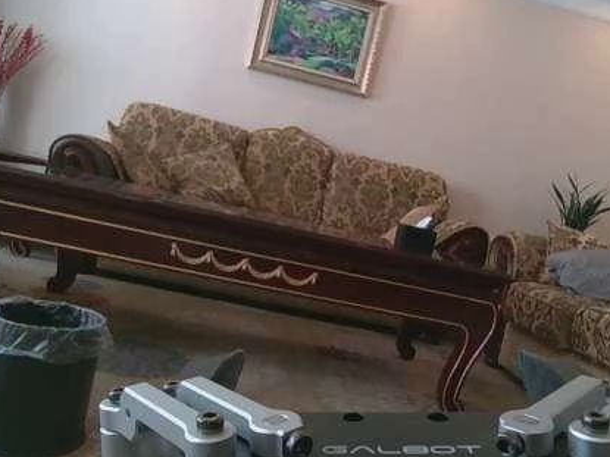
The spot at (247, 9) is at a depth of 3.77 metres.
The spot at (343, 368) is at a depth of 2.21 metres.
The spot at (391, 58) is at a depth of 3.84 metres.
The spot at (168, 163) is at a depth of 3.34 metres.
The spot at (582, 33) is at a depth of 3.88 metres.
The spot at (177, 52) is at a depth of 3.77 metres.
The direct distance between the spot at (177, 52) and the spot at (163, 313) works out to 1.98 metres.
